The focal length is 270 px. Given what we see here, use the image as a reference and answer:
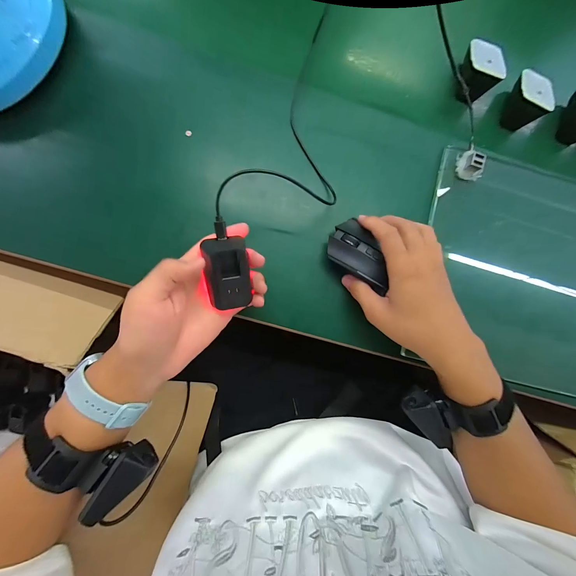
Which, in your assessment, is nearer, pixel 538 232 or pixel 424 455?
pixel 424 455

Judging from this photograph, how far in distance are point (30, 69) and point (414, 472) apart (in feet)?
2.057

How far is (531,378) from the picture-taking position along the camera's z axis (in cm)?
49.0

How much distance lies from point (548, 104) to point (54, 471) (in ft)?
2.099

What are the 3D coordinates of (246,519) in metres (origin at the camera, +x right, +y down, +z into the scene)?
(-0.041, 0.231, 0.269)

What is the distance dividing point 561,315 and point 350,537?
474 millimetres

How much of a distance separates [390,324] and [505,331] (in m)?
0.444

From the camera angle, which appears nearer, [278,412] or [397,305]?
[397,305]

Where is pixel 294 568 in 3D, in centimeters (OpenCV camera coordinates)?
(0.5, 23.9, 22.9)

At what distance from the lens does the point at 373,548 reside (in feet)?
0.752

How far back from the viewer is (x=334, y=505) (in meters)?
0.276

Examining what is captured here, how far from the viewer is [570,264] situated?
17.77 inches

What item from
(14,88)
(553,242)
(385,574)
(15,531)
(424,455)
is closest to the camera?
(385,574)

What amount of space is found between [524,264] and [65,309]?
0.788 metres

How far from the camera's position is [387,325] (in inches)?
10.99

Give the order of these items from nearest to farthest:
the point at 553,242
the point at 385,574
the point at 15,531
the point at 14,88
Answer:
1. the point at 385,574
2. the point at 15,531
3. the point at 14,88
4. the point at 553,242

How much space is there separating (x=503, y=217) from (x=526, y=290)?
15.6 cm

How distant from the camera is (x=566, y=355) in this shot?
1.388 ft

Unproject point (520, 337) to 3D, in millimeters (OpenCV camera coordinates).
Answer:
(447, 95, 517)

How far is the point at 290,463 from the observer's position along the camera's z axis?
1.050 feet

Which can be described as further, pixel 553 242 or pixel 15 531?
pixel 553 242

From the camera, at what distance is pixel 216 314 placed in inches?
10.79

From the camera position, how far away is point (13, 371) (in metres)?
0.457
